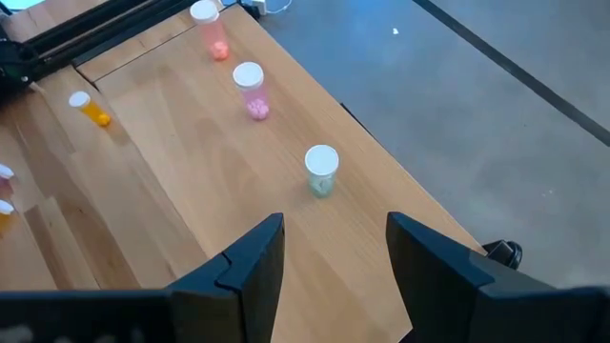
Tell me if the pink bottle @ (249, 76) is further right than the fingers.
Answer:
no
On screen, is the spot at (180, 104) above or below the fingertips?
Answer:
above
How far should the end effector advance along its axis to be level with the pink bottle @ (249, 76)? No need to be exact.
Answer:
around 7 in
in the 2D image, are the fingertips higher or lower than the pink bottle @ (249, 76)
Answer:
lower
